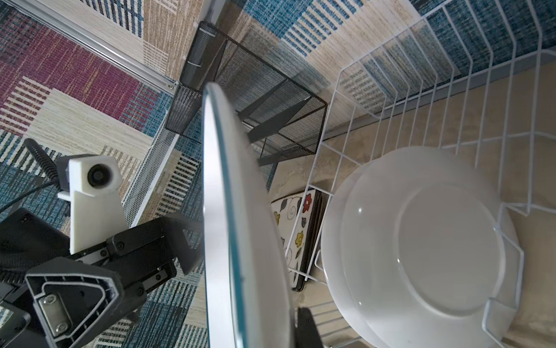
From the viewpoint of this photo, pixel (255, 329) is 6 cm away.
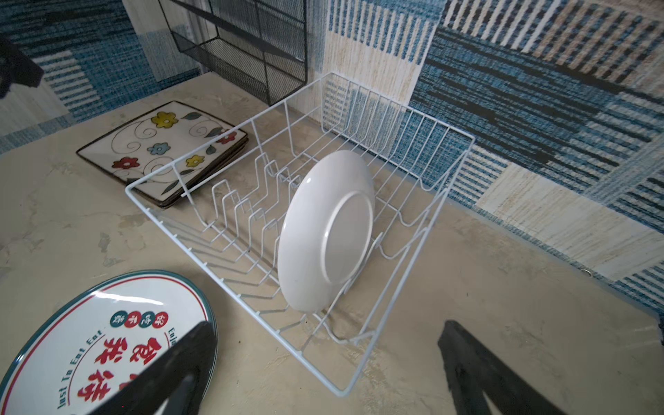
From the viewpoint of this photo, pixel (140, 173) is 40 cm away.
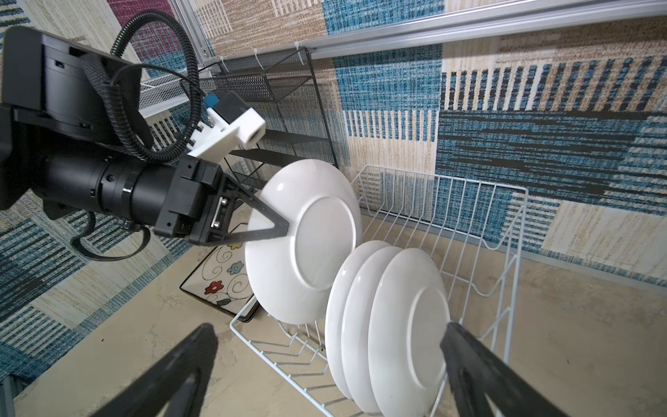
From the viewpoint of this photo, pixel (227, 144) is 24 cm away.
